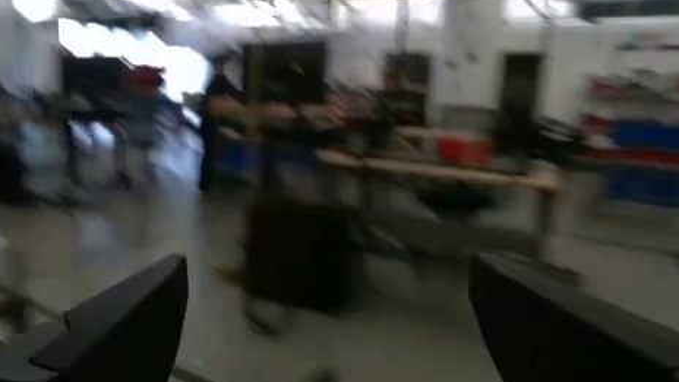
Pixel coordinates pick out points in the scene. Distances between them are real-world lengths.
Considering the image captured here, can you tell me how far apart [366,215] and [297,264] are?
69.9 cm

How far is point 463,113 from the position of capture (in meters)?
2.935

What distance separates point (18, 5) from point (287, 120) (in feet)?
9.712

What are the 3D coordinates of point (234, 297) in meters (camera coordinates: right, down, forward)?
(-0.593, 0.603, 2.629)

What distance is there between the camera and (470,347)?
93.15 inches

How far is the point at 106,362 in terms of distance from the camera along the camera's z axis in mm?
63

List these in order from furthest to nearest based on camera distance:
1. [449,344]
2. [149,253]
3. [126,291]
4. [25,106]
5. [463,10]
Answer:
1. [463,10]
2. [25,106]
3. [149,253]
4. [449,344]
5. [126,291]

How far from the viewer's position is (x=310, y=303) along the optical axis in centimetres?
258.8

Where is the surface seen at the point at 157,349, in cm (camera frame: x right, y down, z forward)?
(-3.3, 2.9, 8.2)

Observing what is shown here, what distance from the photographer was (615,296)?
117.08 inches

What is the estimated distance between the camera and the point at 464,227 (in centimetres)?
307.9

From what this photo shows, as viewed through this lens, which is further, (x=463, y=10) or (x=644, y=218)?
(x=463, y=10)

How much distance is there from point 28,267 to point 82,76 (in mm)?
2134

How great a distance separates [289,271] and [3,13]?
3543 mm

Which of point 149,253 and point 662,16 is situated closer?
point 149,253

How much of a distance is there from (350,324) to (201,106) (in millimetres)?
2519

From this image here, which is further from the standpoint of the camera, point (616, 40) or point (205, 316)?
point (616, 40)

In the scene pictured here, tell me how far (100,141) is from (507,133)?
11.813 feet

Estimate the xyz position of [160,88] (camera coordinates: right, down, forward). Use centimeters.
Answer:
(-172.2, -98.3, 439.4)

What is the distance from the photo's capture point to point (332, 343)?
7.457ft

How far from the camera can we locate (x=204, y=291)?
268.1 cm

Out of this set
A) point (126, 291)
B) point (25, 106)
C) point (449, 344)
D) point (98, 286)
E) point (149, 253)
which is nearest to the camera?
point (126, 291)

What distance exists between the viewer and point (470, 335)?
8.129 feet
